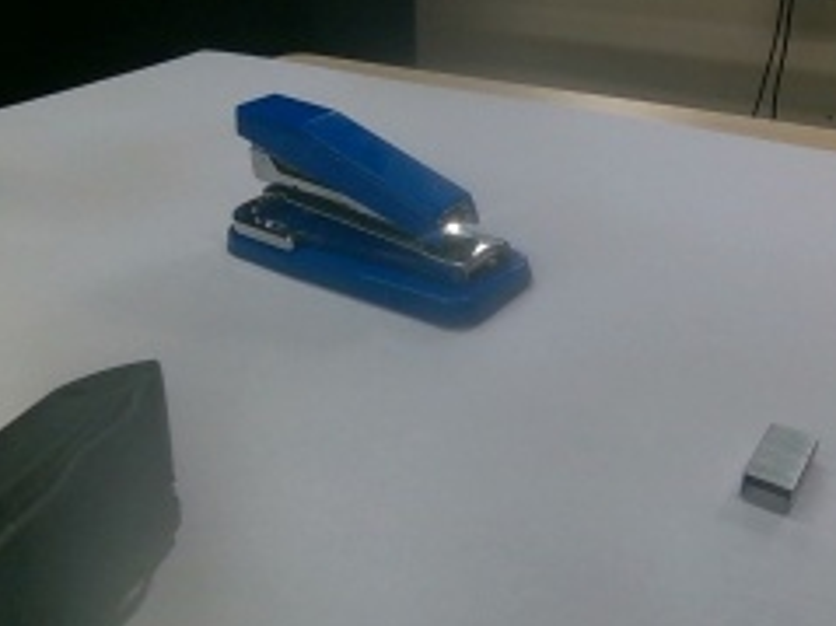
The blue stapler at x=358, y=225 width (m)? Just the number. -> 0.056
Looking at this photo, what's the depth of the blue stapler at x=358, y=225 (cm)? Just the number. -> 29.7
